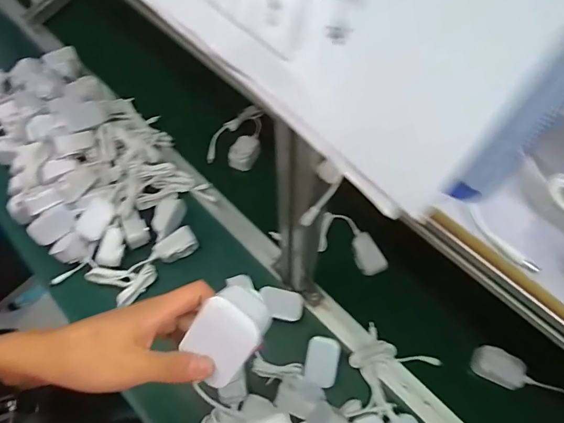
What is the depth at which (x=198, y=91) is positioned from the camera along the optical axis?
3.863 ft

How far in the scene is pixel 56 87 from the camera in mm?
805

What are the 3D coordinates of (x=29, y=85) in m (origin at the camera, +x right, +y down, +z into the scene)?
(-0.516, -0.258, 0.834)

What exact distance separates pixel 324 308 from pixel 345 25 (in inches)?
24.55

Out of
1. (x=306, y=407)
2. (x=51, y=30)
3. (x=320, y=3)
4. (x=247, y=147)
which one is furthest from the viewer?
(x=51, y=30)

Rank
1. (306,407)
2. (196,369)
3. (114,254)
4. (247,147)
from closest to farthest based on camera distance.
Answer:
(196,369) → (306,407) → (114,254) → (247,147)

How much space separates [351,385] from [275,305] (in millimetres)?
163

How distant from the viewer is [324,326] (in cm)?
64.8

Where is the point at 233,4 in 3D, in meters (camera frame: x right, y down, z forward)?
(-0.013, -0.055, 0.108)

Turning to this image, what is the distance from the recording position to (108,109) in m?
0.835

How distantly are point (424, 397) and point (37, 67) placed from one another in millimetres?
939

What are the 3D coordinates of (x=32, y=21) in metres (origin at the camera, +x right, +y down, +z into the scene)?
(-0.612, -0.465, 0.999)

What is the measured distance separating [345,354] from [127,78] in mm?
911

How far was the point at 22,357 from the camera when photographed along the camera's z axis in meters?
0.278

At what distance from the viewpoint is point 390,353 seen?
0.621 meters

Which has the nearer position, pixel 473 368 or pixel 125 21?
pixel 473 368

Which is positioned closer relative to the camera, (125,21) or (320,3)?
(320,3)

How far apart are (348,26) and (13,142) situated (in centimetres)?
87.1

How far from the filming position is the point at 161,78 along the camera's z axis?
1.129 m

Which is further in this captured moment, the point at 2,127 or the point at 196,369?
the point at 2,127

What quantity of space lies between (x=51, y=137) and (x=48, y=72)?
203mm

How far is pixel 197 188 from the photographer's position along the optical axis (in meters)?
0.772

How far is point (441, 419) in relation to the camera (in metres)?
0.618
